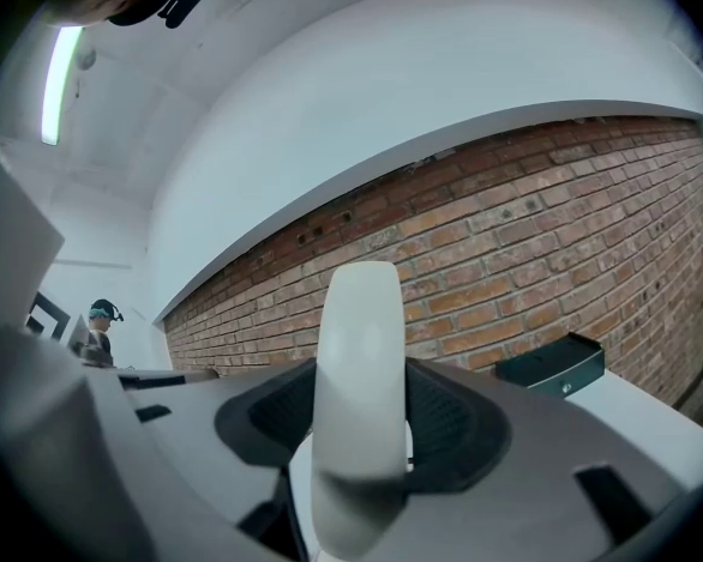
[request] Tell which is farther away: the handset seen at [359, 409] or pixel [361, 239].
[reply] pixel [361, 239]
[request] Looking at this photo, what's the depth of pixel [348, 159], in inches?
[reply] about 16.5 inches
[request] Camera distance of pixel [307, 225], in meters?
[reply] about 0.650 meters
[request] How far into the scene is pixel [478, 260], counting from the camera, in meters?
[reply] about 0.420 meters
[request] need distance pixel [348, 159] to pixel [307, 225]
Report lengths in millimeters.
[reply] about 301 millimeters
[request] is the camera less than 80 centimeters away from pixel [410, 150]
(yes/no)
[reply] yes
